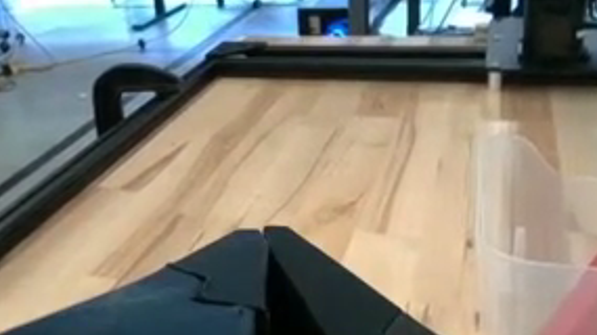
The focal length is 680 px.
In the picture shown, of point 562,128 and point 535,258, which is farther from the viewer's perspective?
point 562,128

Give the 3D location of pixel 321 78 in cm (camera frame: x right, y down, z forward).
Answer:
(2.3, -10.1, 77.4)

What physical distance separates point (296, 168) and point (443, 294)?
195mm

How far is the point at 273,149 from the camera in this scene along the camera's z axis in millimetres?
601

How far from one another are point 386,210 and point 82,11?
494.6 cm

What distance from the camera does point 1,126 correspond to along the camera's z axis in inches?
122.44

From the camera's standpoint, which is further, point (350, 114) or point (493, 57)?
point (493, 57)

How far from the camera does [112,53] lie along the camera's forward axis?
4020 mm

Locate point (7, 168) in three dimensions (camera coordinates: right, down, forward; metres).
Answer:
(-1.209, 0.006, 2.679)

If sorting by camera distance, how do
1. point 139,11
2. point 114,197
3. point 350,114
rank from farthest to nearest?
point 139,11
point 350,114
point 114,197

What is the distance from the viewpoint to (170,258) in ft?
1.456

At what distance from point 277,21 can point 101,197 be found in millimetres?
3773

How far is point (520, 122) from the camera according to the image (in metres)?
0.629

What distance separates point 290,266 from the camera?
0.294 ft

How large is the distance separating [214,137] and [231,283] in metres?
0.556

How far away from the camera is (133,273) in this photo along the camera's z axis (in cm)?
42.8

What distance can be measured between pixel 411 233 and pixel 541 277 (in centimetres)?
15.3

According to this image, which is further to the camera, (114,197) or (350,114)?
(350,114)

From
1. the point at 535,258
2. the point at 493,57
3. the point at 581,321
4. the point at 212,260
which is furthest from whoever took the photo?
the point at 493,57

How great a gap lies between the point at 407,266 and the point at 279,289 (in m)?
0.351

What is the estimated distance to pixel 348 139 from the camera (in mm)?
613

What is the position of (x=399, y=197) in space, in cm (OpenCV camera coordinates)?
(7.0, 2.2, 51.0)

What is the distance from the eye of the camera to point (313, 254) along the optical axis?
0.312 ft
